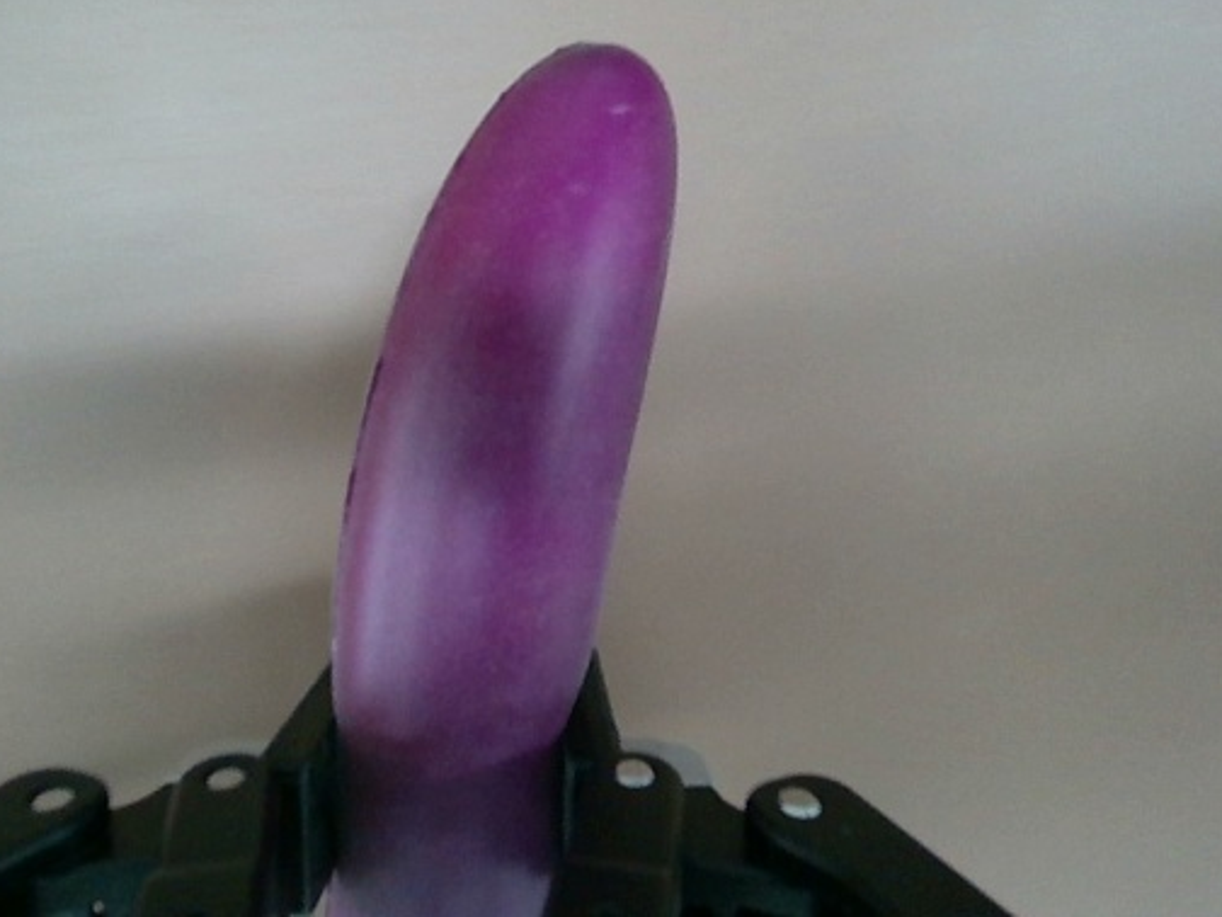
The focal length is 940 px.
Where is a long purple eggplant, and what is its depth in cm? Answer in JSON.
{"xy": [498, 425], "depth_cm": 10.7}
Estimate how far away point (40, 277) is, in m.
0.204
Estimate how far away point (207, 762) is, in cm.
12.0
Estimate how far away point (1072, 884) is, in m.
0.272
